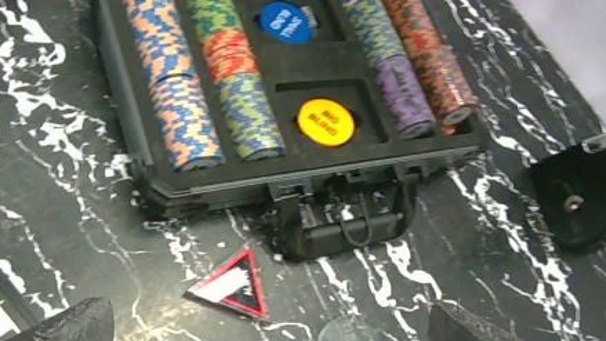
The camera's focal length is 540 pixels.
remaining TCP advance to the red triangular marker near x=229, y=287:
163 millimetres
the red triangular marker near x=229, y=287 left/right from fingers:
left 35 millimetres
